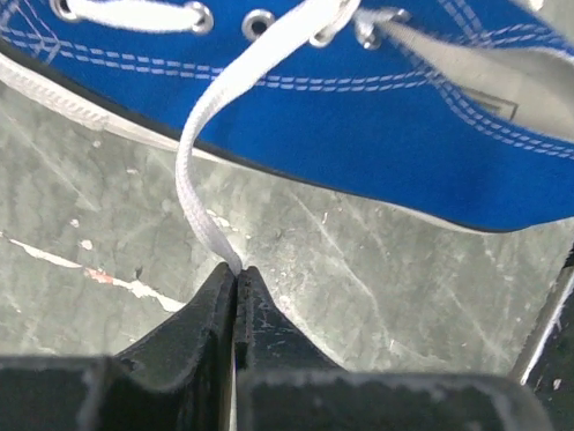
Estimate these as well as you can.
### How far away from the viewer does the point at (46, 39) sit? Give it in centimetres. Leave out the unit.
13

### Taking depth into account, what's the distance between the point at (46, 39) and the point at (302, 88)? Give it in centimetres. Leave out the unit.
7

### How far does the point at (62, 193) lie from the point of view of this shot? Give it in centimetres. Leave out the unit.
17

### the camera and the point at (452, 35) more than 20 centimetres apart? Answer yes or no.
No.

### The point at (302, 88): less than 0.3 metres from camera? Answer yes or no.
Yes.

